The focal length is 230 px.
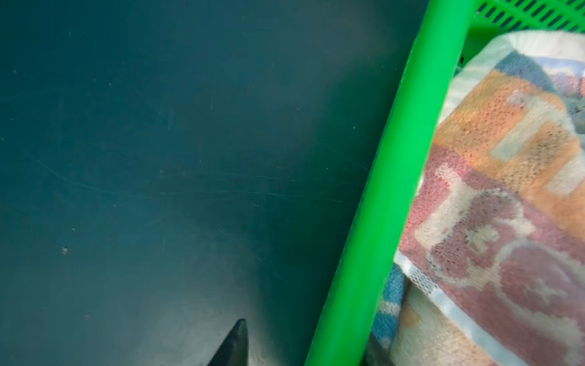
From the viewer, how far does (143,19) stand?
0.160 metres

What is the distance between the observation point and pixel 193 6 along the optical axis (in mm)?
165

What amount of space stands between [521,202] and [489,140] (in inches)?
1.28

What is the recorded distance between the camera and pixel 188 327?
0.150 metres

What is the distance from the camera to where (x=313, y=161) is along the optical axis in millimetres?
168

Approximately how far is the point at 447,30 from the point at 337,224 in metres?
0.121

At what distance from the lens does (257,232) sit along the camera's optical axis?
15.9 cm

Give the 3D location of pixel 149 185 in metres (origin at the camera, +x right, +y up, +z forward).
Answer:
(-0.095, -0.002, 0.153)

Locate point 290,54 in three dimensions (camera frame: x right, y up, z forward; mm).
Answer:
(-1, 89, 171)

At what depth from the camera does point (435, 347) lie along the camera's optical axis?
106 mm

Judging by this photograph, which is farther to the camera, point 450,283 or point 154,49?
point 154,49

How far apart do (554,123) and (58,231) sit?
0.288 metres

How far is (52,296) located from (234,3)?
219mm

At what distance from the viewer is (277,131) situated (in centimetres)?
16.6

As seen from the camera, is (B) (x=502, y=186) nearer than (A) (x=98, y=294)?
Yes

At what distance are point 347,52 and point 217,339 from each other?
0.216 meters

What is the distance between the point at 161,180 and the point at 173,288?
0.068 meters

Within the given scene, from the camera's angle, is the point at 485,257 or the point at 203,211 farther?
the point at 203,211

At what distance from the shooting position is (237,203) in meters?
0.159

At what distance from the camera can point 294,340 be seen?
15.7cm

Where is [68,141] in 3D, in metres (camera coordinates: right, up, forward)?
(-0.144, 0.025, 0.149)
